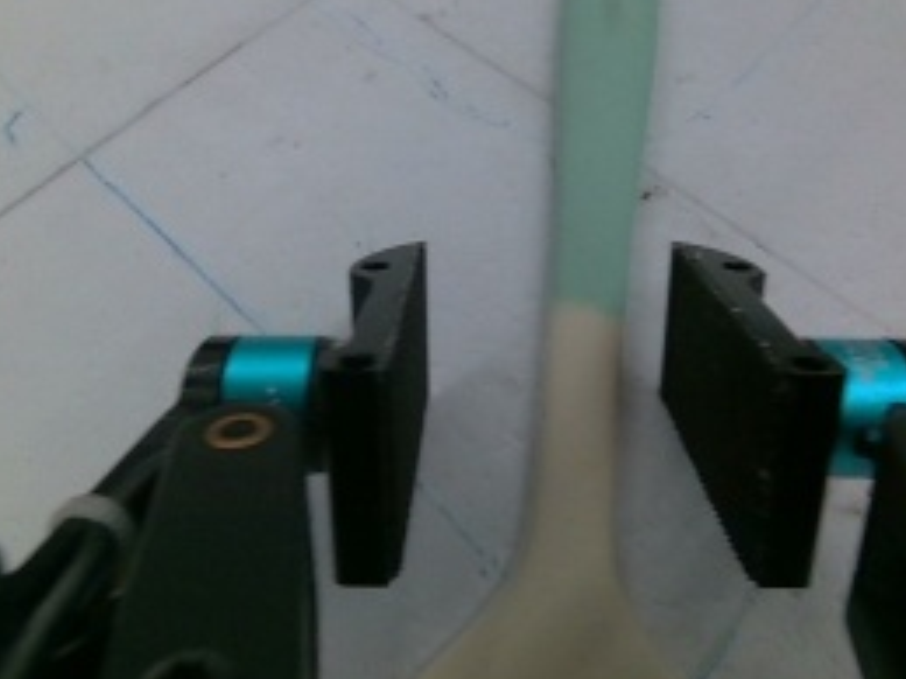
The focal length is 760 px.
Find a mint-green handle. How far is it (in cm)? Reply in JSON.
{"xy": [606, 40], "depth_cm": 14.0}
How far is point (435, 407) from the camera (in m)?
0.108
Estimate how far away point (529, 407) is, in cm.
10.8
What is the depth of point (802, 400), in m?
0.067
